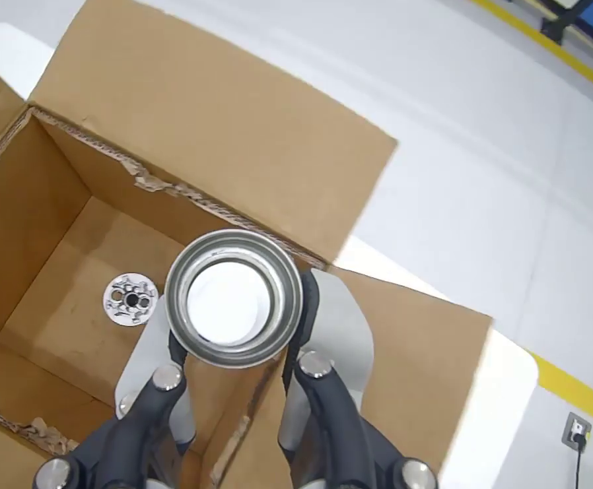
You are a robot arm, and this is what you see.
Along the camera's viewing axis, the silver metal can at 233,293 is 9.8 cm out.
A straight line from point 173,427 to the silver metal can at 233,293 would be 4.1 cm long.
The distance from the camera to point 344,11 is 154.3 cm.
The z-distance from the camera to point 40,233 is 33.1 cm.
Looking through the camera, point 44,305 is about 34.0 cm away.
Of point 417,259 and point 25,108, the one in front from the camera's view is point 25,108.
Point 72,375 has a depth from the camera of 32.3 cm.
